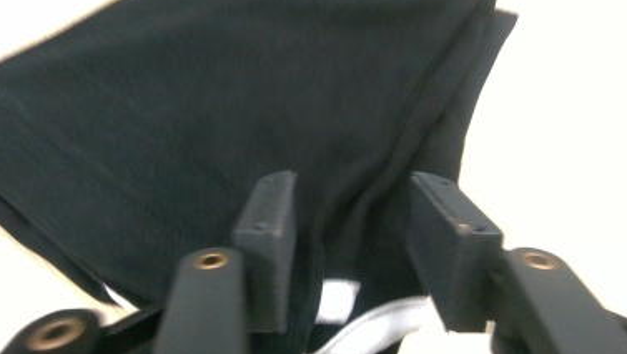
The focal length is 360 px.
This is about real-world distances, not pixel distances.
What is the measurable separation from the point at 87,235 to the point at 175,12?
0.123 metres

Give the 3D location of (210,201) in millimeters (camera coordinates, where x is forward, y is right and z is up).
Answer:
(162, -46, -11)

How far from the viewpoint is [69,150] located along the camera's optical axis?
16.6cm

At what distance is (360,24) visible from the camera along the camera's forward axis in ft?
0.641

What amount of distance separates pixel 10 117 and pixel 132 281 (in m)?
0.105

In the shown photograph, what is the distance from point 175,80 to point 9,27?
0.091 metres

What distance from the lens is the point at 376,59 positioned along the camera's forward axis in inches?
7.55

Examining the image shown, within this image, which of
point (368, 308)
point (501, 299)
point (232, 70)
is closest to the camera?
point (501, 299)

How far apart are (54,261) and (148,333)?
0.332 feet

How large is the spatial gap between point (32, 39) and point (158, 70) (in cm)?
6.6

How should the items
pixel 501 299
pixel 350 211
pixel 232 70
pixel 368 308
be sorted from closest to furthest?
pixel 501 299 → pixel 368 308 → pixel 350 211 → pixel 232 70

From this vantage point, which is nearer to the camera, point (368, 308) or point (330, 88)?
point (368, 308)

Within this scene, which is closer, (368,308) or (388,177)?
(368,308)

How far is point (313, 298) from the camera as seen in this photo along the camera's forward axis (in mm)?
130

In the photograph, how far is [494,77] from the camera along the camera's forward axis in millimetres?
186

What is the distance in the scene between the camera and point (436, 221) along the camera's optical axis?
0.274ft

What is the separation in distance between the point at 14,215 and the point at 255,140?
10.4cm

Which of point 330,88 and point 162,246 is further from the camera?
point 330,88

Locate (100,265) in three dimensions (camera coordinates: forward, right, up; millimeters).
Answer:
(139, -81, -34)

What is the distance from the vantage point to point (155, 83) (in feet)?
0.592

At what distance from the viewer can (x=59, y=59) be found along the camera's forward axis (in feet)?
0.589

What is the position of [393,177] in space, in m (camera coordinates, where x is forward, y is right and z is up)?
(0.166, 0.037, 0.000)

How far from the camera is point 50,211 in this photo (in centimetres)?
15.0
